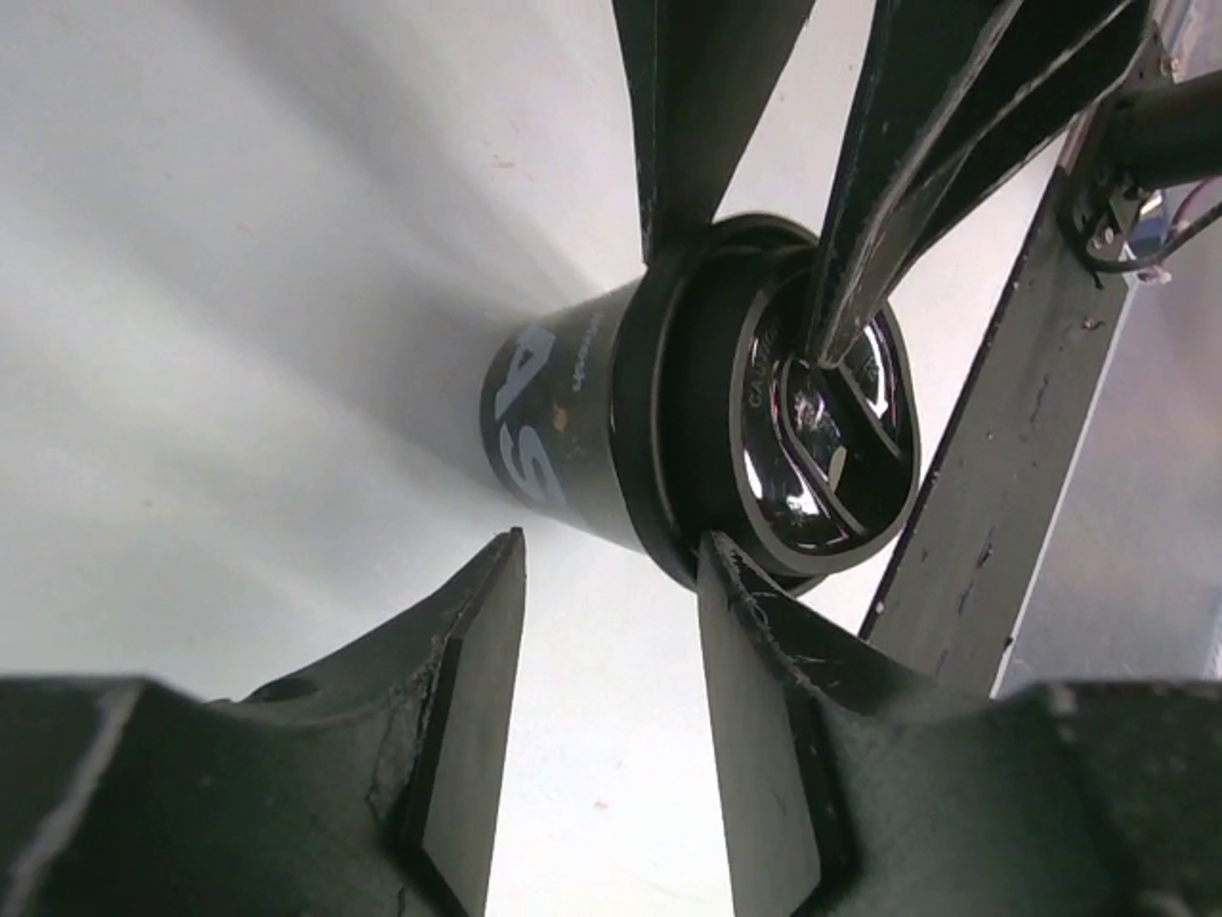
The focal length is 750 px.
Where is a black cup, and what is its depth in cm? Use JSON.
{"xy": [652, 419], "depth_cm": 14.7}
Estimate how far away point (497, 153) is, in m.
0.237
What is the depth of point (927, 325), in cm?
37.6
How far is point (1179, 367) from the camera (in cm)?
58.6
